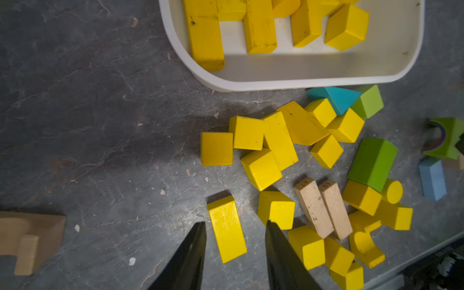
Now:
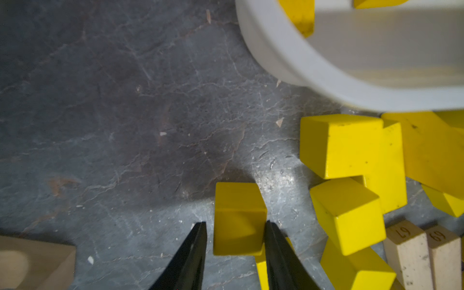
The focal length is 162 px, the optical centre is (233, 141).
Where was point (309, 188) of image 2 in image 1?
[241, 158]
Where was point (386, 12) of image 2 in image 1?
[265, 56]
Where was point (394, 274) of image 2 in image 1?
[294, 203]
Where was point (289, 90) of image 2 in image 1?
[220, 96]
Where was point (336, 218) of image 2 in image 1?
[249, 166]
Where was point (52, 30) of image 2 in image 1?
[69, 62]
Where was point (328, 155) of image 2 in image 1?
[239, 127]
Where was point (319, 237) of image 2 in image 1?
[253, 194]
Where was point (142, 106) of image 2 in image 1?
[126, 107]
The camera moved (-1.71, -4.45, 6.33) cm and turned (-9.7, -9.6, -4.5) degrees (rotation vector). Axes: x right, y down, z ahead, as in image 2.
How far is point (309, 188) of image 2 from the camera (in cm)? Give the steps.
In image 1: (241, 158)
Lens distortion: small
Without the rotation = (241, 158) rotated by (9.7, 9.6, 4.5) degrees = (268, 132)
Disparity in y = 132 - 188 = -56 px
Pixels from centre = 132 - 141 = -9 px
Depth = (focal length * move down - pixels from centre * move ahead) / disparity = (162 * (-4.45) - (-9) * 6.33) / (-56) = (-720.9 - (-56.97)) / (-56) = -663.93 / (-56) = 11.9 cm
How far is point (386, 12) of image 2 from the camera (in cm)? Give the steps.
In image 1: (265, 56)
Lens distortion: small, but non-square pixels can throw off triangulation
Estimated depth ≈ 9.5 cm
